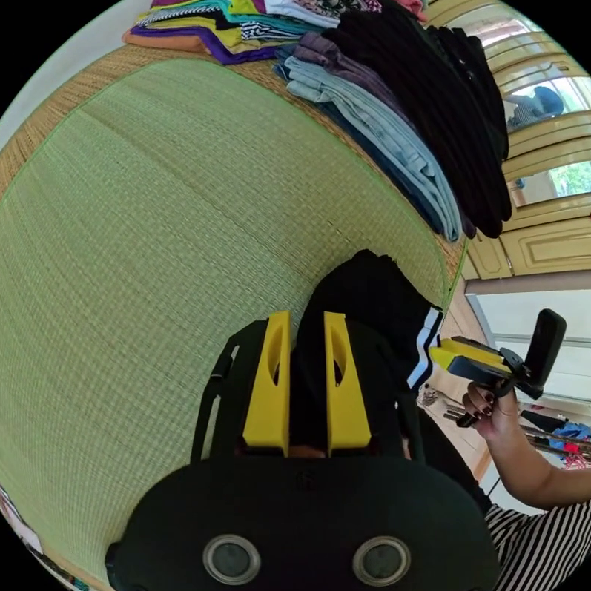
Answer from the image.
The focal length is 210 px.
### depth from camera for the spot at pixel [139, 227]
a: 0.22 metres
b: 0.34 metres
a

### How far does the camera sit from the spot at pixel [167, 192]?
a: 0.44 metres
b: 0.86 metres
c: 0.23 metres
c

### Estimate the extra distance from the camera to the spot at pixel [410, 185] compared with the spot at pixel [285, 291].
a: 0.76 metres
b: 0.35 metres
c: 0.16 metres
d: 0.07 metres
d

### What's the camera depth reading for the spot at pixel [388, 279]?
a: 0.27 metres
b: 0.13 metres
a

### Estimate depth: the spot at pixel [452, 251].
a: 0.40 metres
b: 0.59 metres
a

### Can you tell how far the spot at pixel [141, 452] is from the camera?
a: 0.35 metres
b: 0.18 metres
b

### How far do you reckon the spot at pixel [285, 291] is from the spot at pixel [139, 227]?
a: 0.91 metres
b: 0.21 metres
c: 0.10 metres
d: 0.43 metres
b

